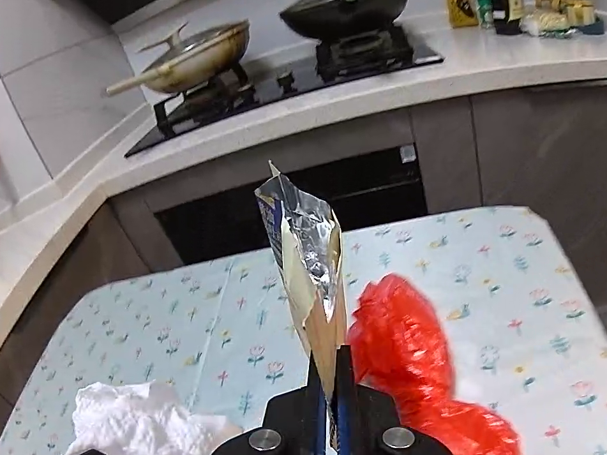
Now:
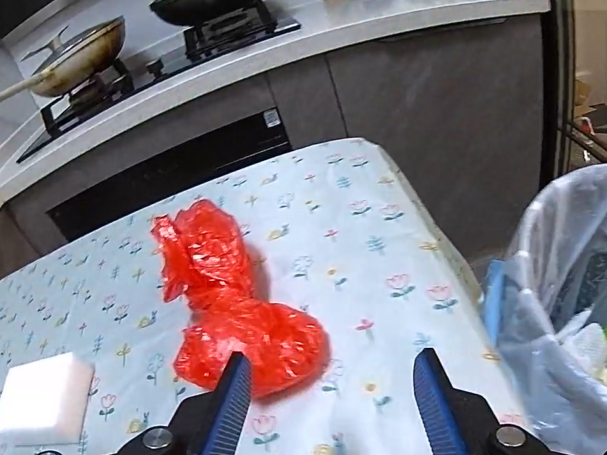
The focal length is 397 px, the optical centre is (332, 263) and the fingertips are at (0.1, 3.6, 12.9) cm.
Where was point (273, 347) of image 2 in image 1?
out of view
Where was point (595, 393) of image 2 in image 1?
out of view
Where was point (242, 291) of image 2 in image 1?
[446, 392]
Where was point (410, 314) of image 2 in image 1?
[592, 425]
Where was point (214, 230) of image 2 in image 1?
[418, 320]
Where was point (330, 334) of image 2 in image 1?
[522, 438]
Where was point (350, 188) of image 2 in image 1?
[527, 272]
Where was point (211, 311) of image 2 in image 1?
[415, 410]
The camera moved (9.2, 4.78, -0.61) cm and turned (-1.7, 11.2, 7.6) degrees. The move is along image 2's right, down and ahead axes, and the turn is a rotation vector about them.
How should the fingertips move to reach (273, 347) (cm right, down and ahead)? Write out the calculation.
Same point in image 1: out of view, so can't triangulate
Estimated depth ≈ 21.7 cm
Right of the camera = (x - centre x) * depth / focal length = (273 - 332) * 21.7 / 397 = -3.2 cm
Down from the camera = (y - centre y) * depth / focal length = (347 - 263) * 21.7 / 397 = 4.6 cm
From the fingertips = (right, down, depth) - fingertips = (-3.2, 4.6, 21.7) - (0.1, 3.6, 12.9) = (-3.3, 1.0, 8.8) cm
Between the fingers? no
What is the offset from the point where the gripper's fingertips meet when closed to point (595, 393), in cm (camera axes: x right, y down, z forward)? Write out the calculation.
Same point in image 1: out of view, so can't triangulate
Estimated depth ≈ 16.6 cm
Right of the camera ≈ 13.8 cm
Down from the camera ≈ 6.8 cm
From the fingertips = (right, down, depth) - fingertips = (13.8, 6.8, 16.6) - (0.1, 3.6, 12.9) = (13.7, 3.2, 3.7) cm
Between the fingers? no
